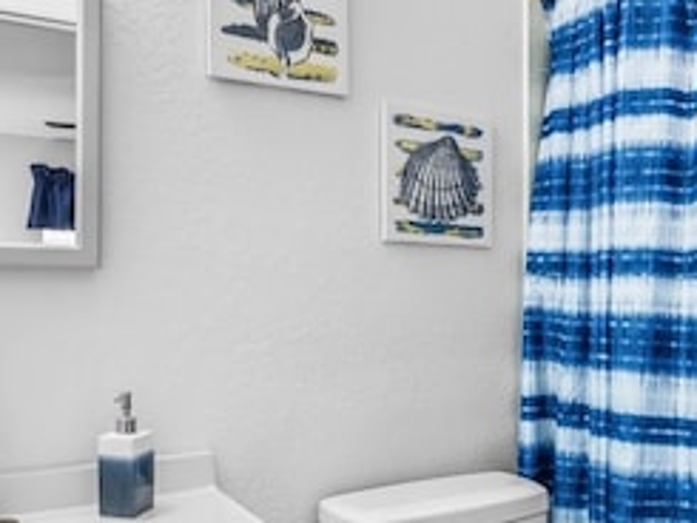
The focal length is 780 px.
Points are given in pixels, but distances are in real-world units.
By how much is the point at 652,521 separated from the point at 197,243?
1025 mm

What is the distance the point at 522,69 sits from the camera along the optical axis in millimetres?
1846

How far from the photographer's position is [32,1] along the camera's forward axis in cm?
130

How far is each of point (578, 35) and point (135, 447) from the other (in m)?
1.26

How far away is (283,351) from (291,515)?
32 centimetres

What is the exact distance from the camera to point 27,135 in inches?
50.6

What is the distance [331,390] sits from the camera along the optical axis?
156 cm

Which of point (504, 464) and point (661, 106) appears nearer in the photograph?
point (661, 106)

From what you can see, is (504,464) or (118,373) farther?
(504,464)

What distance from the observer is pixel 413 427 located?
5.44 ft

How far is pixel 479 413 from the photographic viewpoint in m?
1.75

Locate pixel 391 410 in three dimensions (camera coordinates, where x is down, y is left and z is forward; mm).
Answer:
(319, -95, 1630)

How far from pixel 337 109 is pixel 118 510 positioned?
86 cm

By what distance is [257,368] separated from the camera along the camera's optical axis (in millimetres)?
1473

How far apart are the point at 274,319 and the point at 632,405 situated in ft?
2.38

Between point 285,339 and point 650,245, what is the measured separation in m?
0.74

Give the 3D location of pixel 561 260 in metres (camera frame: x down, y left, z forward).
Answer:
(0.00, -0.49, 1.73)

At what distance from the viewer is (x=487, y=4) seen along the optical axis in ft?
5.92

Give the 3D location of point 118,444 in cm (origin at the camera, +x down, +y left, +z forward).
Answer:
(29, 36, 123)

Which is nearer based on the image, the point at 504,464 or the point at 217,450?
the point at 217,450

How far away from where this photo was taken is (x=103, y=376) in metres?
1.33
